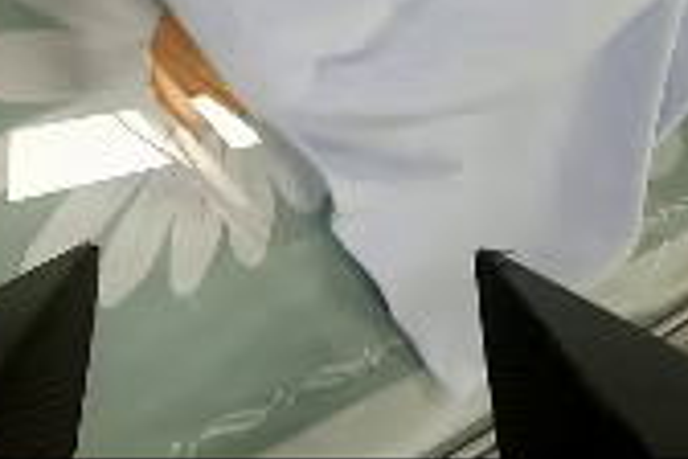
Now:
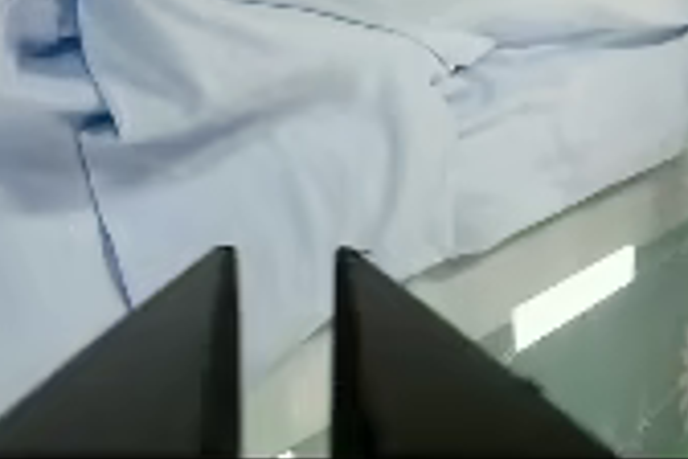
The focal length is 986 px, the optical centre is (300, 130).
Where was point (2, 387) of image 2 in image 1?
out of view
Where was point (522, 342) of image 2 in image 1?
out of view
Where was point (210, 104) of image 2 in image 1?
out of view
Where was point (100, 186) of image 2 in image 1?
out of view
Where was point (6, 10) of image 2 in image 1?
out of view
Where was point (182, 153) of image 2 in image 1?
out of view
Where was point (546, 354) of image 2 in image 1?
out of view
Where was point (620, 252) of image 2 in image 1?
out of view
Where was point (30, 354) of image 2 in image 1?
out of view
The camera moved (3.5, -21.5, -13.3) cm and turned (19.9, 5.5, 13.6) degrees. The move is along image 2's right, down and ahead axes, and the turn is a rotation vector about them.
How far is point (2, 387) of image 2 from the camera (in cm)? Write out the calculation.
In image 1: out of view, so can't triangulate
Depth: about 29.5 cm
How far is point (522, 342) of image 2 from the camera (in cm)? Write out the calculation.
In image 1: out of view, so can't triangulate
Depth: about 55.0 cm
